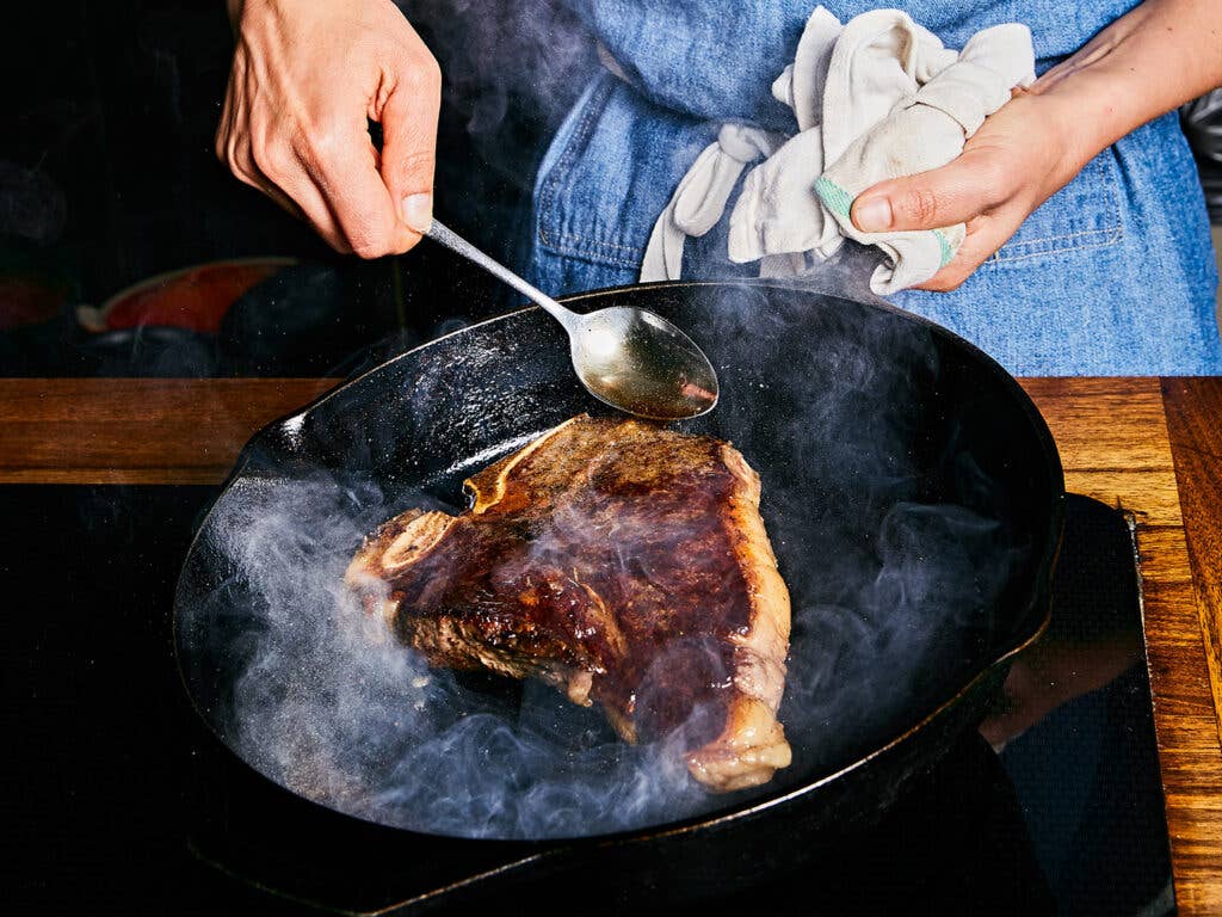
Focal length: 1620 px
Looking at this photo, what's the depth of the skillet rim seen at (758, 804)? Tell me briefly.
Somewhere near 44.2 cm.
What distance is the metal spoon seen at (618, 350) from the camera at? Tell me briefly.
About 64.2 cm.
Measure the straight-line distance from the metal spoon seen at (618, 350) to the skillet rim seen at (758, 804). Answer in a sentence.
My estimate is 24.5 cm.
